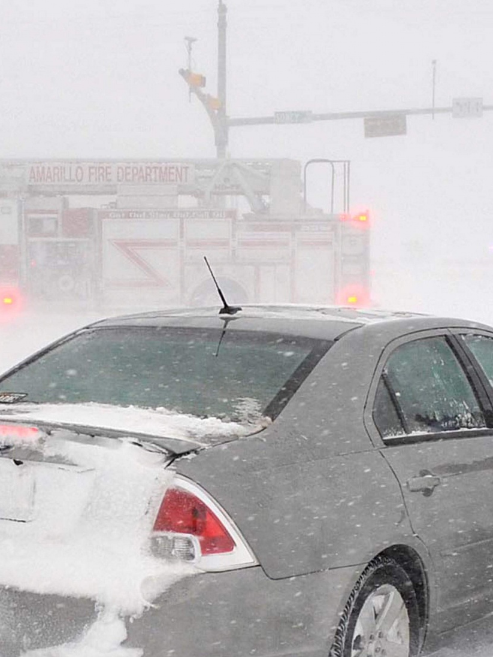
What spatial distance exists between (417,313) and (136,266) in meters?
19.2

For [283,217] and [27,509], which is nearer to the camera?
[27,509]

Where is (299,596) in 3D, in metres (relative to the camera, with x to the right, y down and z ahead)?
(0.15, 0.78, 3.67)

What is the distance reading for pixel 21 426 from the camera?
367 cm

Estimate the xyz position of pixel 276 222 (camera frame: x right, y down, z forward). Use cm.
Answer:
(56, -199, 2418)

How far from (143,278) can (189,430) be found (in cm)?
2042

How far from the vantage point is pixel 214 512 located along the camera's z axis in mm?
3502

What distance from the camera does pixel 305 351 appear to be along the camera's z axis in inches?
169

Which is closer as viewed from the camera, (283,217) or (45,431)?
(45,431)

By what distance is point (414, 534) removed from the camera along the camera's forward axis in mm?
4156

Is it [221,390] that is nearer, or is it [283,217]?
[221,390]

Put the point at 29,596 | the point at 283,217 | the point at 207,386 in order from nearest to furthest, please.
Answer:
the point at 29,596, the point at 207,386, the point at 283,217

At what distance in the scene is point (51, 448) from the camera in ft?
11.8

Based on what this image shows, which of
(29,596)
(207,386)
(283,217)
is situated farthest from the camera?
(283,217)

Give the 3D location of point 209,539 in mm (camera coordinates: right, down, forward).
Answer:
(-100, 585, 3493)

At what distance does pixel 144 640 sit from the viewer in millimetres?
3429

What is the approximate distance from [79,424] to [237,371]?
2.35ft

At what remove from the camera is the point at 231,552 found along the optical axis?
3.52m

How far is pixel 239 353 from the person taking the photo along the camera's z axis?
4341 millimetres

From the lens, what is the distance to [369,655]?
13.2 feet

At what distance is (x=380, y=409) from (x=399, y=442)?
127mm

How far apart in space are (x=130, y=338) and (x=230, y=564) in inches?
52.7

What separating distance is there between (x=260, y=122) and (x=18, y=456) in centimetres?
3316
